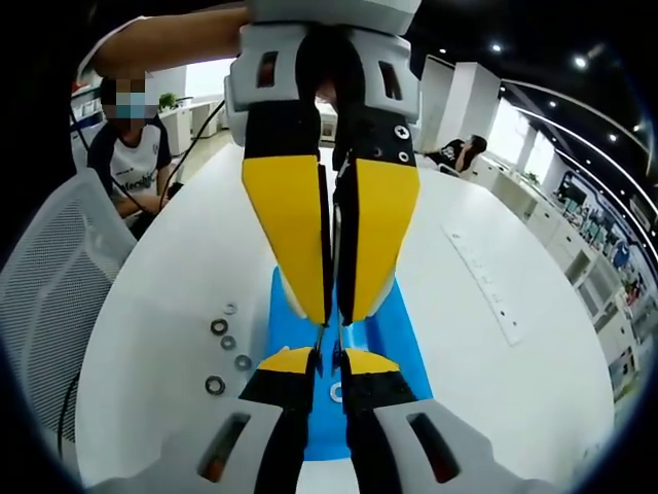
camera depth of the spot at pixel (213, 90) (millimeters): 2990
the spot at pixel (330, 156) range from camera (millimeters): 645
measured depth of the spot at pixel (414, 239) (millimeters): 376
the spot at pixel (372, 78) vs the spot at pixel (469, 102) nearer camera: spot at pixel (372, 78)
